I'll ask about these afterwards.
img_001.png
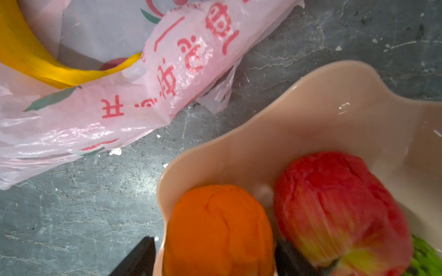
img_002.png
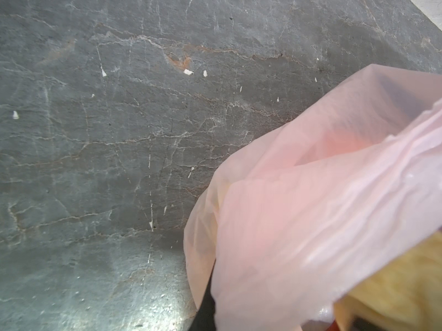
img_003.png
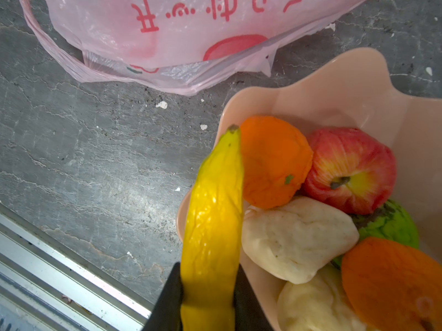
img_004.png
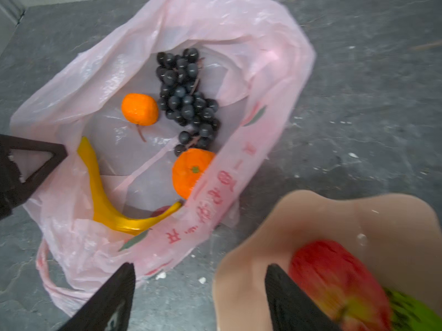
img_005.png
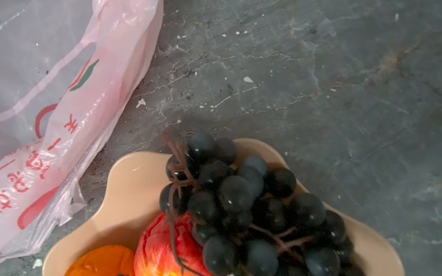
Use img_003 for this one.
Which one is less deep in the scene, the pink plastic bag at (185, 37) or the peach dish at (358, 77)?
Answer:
the pink plastic bag
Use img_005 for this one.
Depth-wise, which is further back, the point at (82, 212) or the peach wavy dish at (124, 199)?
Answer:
the point at (82, 212)
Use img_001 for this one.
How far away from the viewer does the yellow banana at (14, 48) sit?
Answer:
13.3 cm
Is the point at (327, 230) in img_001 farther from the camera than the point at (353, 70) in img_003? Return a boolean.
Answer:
false
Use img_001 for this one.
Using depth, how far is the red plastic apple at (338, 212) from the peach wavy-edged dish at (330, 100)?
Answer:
5.4 cm
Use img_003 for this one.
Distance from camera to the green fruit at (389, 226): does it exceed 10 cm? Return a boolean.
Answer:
true
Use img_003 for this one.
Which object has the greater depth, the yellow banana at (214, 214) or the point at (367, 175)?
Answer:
the point at (367, 175)
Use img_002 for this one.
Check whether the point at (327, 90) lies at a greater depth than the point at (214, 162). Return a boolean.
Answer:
true
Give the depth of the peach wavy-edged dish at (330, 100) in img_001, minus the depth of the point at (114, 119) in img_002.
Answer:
-3.4 cm
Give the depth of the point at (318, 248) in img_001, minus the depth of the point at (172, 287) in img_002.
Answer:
-4.8 cm
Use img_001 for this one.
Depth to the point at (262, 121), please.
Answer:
10.5 cm
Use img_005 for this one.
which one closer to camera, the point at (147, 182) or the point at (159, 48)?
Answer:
the point at (147, 182)
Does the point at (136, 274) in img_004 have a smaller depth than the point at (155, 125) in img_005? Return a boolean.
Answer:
true
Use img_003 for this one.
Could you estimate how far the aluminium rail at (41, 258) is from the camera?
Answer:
20.7 cm
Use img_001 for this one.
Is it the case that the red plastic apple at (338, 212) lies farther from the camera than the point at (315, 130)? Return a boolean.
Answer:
false
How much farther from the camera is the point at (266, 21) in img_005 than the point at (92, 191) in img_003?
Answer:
4.8 cm
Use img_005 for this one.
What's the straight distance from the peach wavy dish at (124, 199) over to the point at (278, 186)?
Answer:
12.2 cm
